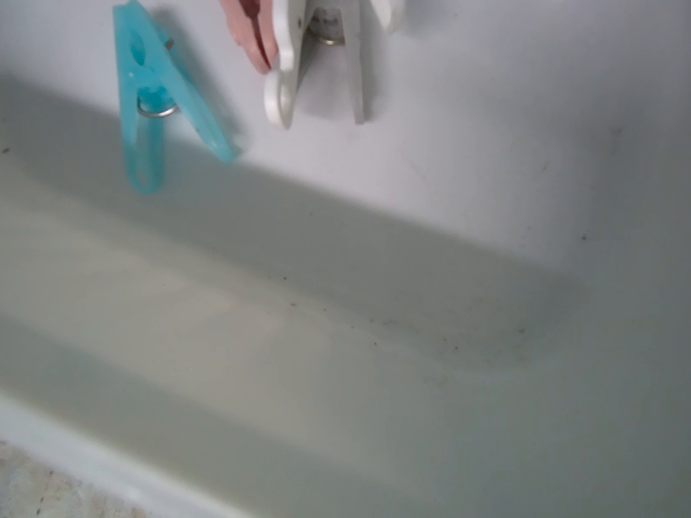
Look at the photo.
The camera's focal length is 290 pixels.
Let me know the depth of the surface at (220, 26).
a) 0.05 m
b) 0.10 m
b
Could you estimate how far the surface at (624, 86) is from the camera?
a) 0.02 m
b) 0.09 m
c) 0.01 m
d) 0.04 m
b
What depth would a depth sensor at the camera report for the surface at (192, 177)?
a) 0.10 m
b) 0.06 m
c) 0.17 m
a
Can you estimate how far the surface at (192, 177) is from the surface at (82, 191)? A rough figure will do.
0.04 m
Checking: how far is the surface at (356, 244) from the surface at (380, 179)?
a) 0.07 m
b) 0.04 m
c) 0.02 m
c
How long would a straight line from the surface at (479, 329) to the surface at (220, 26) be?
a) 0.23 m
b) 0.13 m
b
